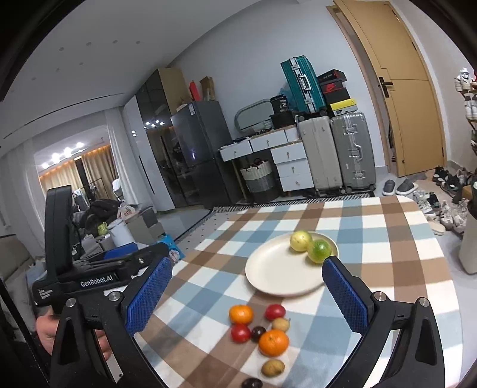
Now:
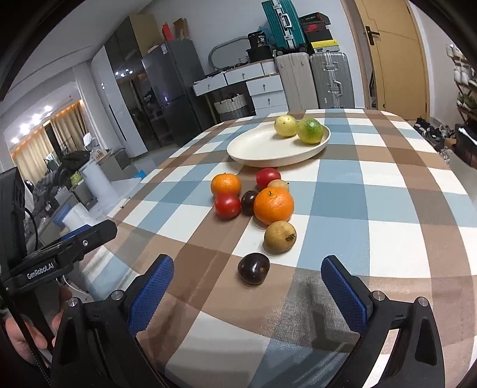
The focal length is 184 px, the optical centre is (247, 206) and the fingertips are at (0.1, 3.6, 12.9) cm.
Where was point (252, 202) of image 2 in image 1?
[259, 337]
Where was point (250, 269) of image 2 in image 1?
[250, 384]
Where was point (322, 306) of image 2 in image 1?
out of view
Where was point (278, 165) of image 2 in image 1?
[286, 296]
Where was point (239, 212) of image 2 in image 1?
[249, 339]
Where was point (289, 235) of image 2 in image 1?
[277, 371]
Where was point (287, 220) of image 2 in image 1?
[281, 354]
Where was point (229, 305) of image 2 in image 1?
out of view
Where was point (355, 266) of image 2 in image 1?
out of view
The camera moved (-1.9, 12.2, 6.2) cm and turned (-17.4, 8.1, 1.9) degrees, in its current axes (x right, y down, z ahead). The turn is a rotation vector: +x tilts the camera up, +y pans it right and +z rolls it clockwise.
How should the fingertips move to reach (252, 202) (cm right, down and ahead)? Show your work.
Same point in image 1: (259, 337)
Lens distortion: too large to triangulate
Depth by eye ≈ 20.7 cm
Right of the camera = (x − centre x) × depth ÷ focal length = (252 − 247) × 20.7 ÷ 184 = 0.6 cm
Down from the camera = (y − centre y) × depth ÷ focal length = (202 − 206) × 20.7 ÷ 184 = -0.5 cm
From the fingertips = (right, down, depth) − fingertips = (0.6, -0.5, 20.7) − (0.1, 3.6, 12.9) = (0.5, -4.1, 7.8) cm
Between the fingers? no
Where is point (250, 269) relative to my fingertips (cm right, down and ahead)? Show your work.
Same point in image 1: (250, 384)
Lens distortion: too large to triangulate
Depth by eye ≈ 14.1 cm
Right of the camera ≈ 0.3 cm
Down from the camera ≈ 5.0 cm
From the fingertips = (right, down, depth) − fingertips = (0.3, 5.0, 14.1) − (0.1, 3.6, 12.9) = (0.2, 1.4, 1.2) cm
Between the fingers? maybe
